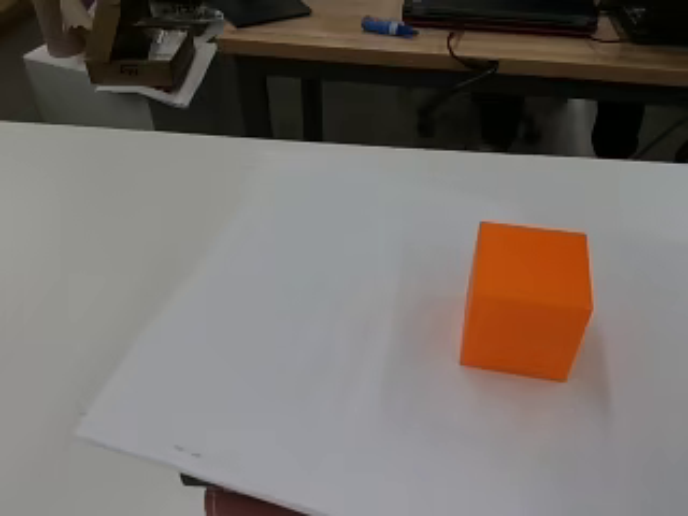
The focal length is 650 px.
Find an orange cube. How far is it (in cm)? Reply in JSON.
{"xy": [527, 299], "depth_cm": 28.3}
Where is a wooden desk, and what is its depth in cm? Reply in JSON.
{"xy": [353, 41], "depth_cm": 122.8}
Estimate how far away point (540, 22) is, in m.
1.23
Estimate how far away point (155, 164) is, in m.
0.73
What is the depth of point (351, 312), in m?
0.34
